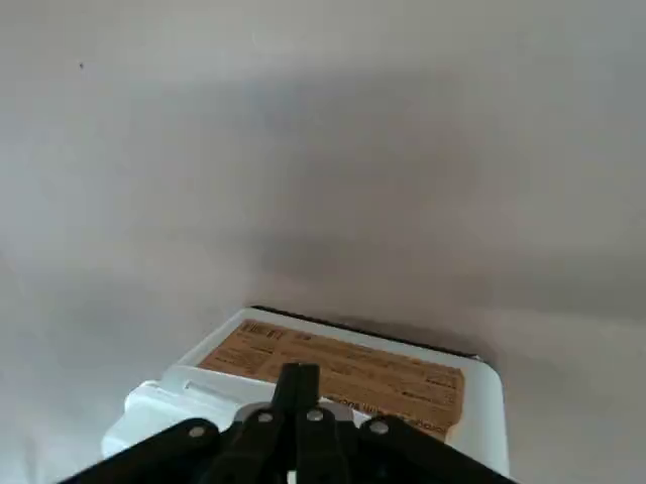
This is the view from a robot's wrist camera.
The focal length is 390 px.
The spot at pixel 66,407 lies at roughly 51.5 centimeters from the camera.
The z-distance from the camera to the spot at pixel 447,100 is 20.8 centimeters.
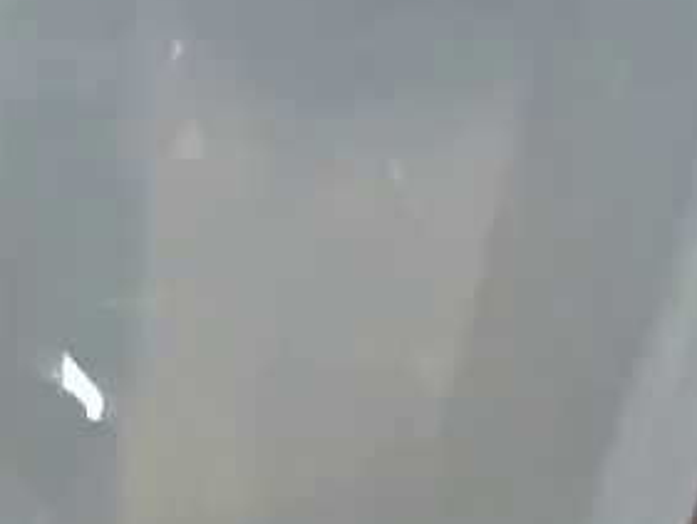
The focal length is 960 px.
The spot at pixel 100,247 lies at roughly 25.0 centimeters from the camera.
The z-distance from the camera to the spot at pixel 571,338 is 26.6 centimeters.
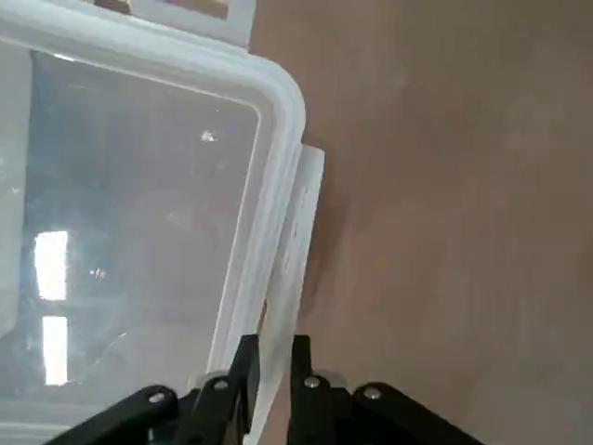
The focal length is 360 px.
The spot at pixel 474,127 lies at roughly 23.1 centimeters from the camera.
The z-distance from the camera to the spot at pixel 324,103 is 22.8 centimeters.
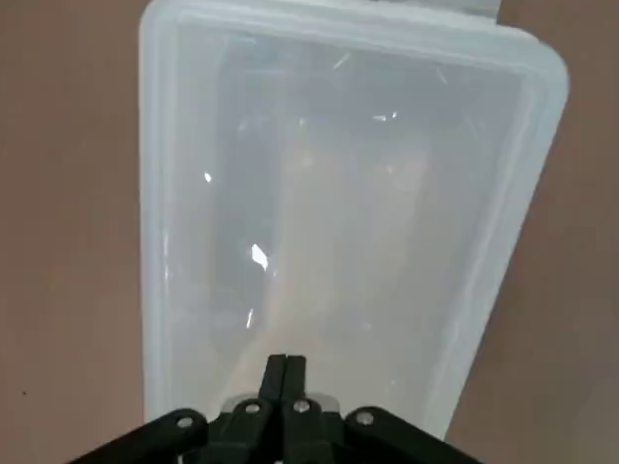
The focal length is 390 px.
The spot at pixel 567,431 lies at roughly 33.3 centimeters from the camera.
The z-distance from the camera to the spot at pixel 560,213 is 26.9 centimeters.
